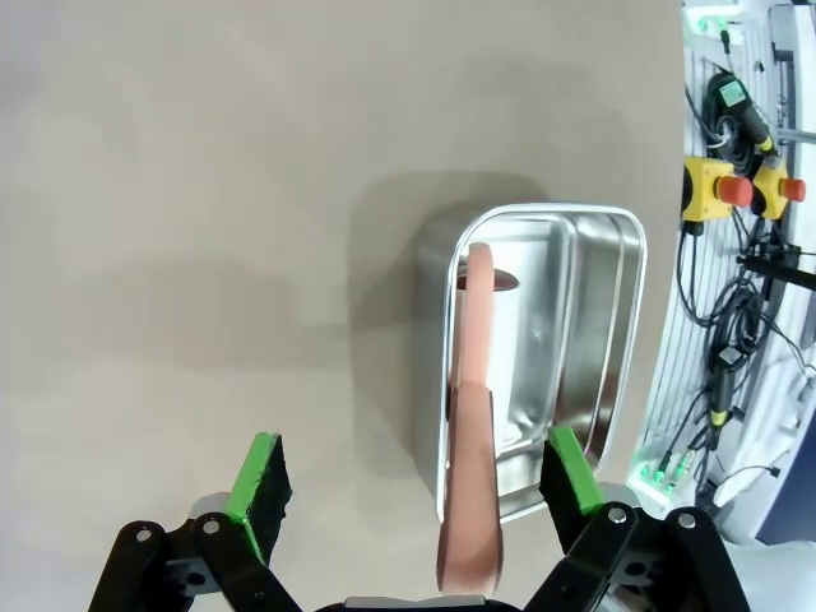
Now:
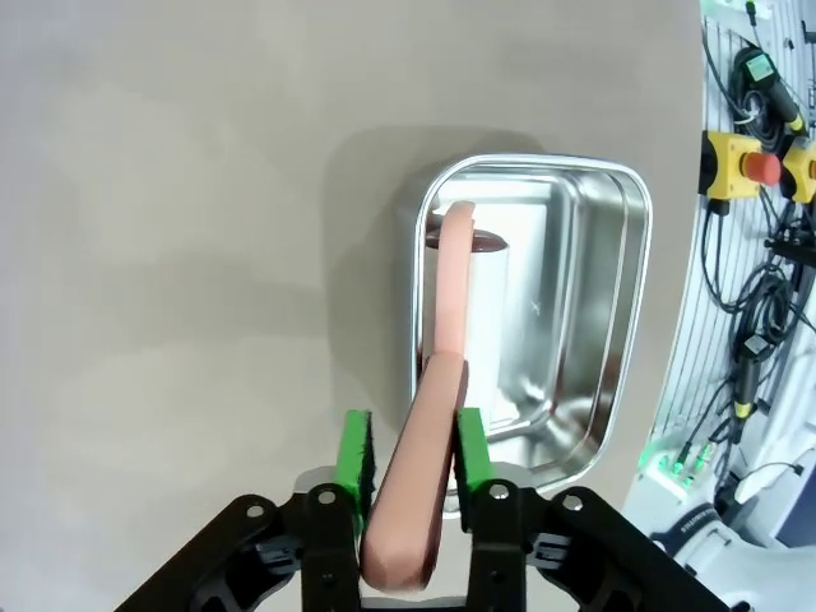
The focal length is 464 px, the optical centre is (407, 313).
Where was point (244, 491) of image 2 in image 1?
hidden
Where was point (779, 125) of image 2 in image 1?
[750, 146]
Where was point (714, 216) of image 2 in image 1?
[689, 236]
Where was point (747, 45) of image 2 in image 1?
[720, 71]
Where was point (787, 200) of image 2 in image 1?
[757, 217]
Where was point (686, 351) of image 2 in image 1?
[663, 365]
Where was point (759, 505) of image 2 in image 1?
[736, 508]
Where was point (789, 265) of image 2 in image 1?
[760, 279]
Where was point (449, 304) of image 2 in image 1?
[475, 340]
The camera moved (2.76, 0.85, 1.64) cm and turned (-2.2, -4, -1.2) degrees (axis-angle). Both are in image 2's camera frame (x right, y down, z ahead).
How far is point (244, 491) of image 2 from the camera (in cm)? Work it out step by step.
In image 1: hidden, so can't triangulate
Depth by eye ≈ 25.2 cm
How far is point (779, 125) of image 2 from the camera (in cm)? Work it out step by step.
In image 1: (750, 146)
Lens distortion: too large to triangulate
Depth by eye ≈ 47.5 cm
